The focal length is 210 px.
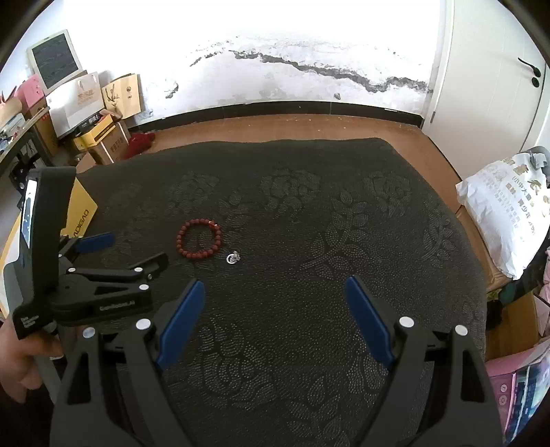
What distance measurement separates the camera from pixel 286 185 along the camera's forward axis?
316mm

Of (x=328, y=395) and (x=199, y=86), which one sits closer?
(x=328, y=395)

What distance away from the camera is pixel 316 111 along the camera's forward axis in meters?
1.370

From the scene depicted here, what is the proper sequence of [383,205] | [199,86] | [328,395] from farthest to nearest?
[199,86] > [383,205] > [328,395]

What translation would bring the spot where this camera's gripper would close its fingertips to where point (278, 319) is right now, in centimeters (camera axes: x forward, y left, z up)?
(7.4, -0.2, -6.1)

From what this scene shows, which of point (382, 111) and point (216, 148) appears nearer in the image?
point (216, 148)

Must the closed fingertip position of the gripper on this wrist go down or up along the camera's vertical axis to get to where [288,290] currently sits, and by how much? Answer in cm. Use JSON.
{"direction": "down", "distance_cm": 3.4}

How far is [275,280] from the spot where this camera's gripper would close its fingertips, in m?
0.103

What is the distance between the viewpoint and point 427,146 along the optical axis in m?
1.170

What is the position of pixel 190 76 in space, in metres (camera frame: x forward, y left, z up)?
(1.123, 0.609, 1.051)

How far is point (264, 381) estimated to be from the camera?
0.164 m

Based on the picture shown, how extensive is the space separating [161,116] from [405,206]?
1.772 meters

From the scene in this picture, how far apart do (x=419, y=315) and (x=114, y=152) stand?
5.755 feet

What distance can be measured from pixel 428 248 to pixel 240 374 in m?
0.281

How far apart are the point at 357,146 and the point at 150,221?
402 mm

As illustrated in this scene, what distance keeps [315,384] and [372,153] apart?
0.389 metres

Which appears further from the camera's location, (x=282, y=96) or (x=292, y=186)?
(x=282, y=96)

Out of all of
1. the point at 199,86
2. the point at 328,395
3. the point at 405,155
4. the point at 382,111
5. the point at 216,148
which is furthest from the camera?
the point at 382,111

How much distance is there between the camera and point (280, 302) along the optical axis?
0.214 m

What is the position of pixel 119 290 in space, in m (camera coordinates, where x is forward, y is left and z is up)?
(0.115, 0.113, -0.047)

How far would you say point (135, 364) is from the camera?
0.045 meters

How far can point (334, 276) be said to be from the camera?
22.8cm

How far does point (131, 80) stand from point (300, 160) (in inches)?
61.98

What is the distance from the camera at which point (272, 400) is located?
0.152 metres

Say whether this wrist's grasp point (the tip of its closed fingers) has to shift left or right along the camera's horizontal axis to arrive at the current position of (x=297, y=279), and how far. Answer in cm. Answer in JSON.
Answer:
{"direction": "right", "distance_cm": 2.2}

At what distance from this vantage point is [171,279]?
23.3 centimetres

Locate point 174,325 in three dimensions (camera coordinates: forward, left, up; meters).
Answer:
(0.072, 0.042, -0.041)
